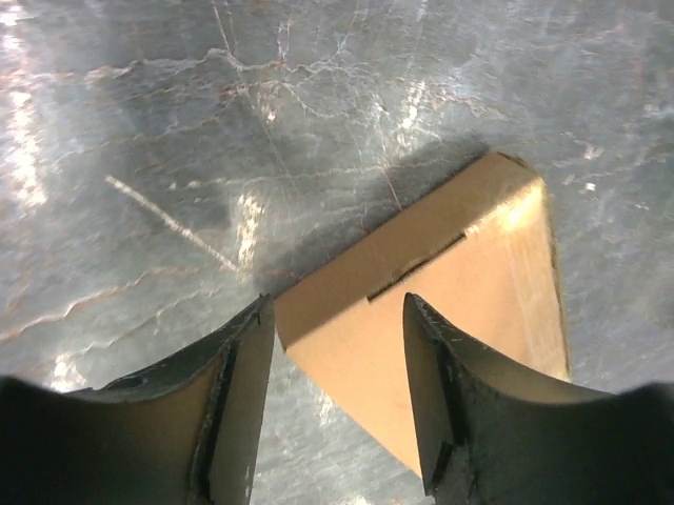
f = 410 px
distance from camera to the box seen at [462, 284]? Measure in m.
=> It's roughly 0.191 m from the lens.
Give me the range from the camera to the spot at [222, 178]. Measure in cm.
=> It's about 15.5 cm away.
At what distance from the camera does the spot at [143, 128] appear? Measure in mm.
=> About 135 mm.
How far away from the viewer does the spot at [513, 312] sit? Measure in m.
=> Somewhere near 0.221 m.
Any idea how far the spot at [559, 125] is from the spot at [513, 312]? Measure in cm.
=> It comes to 10.1 cm.
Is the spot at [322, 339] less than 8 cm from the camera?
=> nope
